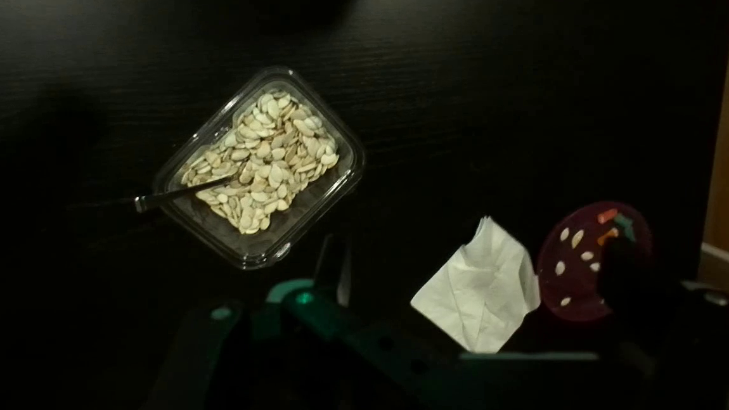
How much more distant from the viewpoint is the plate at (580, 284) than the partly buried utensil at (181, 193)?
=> 14.1 cm
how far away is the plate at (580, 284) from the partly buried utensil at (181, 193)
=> 52.8 cm
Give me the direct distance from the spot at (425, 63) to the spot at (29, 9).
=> 39.4 cm
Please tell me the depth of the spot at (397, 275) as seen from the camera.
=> 60.9 cm
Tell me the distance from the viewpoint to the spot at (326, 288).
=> 12.5 cm
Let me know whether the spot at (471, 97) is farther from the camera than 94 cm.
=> no
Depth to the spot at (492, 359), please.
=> 9.7 cm
